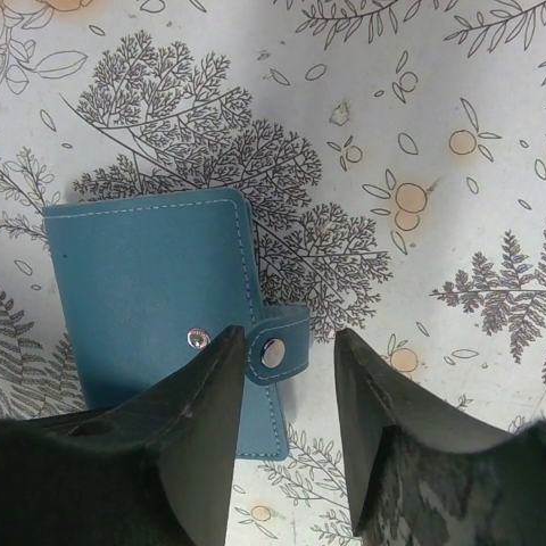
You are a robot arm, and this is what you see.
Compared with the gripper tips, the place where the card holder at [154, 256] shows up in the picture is higher.
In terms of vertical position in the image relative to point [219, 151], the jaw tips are further down.
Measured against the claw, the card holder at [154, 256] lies left.
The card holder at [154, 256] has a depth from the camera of 6.4 in.
